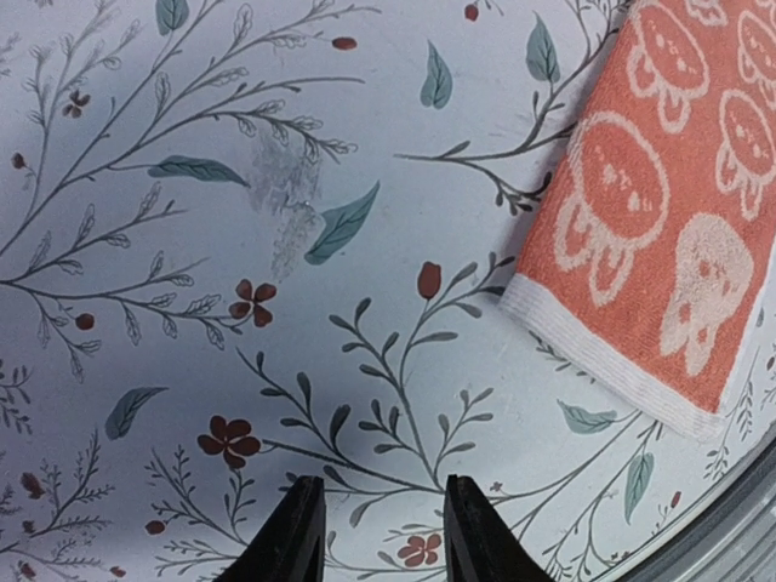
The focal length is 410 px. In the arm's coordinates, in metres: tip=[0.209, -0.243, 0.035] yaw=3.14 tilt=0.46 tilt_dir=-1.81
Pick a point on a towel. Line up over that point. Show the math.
Towel: pixel (643, 275)
Where the gripper would land: (374, 448)
Error right in the picture ≈ 0.095 m
Error up in the picture ≈ 0.055 m
Picture right, in the arm's axes = (cos(yaw), sin(yaw)) = (cos(3.14), sin(3.14)) = (-1.000, 0.002)
Picture up, in the arm's axes = (-sin(yaw), cos(yaw)) = (-0.002, -1.000)
Move = error right × picture right + error up × picture up = 0.095 × (-1.000, 0.002) + 0.055 × (-0.002, -1.000) = (-0.095, -0.055) m
Target = tip + move = (0.209, -0.243) + (-0.095, -0.055) = (0.114, -0.298) m
Length of the move = √((-0.095)² + (-0.055)²) = 0.110 m
Lined up to begin with (within 0.02 m)? 0.110 ≥ 0.02, so no
